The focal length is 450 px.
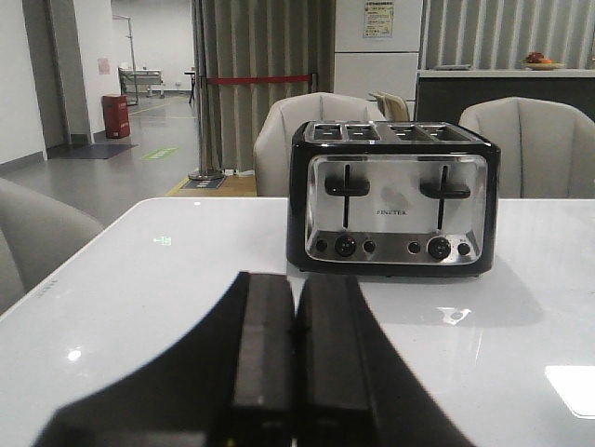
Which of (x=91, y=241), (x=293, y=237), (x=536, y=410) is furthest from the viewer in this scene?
(x=91, y=241)

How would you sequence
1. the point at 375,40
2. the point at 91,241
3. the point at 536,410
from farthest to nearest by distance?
the point at 375,40 > the point at 91,241 > the point at 536,410

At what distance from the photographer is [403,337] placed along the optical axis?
0.464m

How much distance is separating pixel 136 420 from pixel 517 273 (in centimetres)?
63.3

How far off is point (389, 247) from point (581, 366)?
227 millimetres

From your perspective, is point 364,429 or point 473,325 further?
point 473,325

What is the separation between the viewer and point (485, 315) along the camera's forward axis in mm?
507

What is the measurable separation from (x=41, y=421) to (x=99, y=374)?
0.060 m

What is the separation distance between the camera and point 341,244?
1.859 feet

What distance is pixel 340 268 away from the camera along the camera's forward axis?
1.888ft

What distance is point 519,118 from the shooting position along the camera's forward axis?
1.379 m

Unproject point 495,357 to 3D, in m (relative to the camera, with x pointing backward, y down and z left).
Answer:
(-0.435, 0.146, -0.186)

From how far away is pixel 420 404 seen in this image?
0.072 m

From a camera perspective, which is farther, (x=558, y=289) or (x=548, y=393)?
(x=558, y=289)

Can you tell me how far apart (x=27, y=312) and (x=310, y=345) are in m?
0.531

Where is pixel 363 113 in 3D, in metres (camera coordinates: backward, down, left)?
(-1.530, -0.300, -0.217)

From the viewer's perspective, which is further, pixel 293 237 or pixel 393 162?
pixel 293 237

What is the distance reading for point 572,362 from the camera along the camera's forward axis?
0.426 m

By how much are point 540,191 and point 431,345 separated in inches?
42.99

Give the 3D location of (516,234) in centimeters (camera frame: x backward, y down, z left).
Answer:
(-74.6, 5.1, -35.4)

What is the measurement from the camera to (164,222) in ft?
2.599

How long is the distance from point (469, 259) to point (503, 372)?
0.172 m

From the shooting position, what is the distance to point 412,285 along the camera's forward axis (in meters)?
0.572
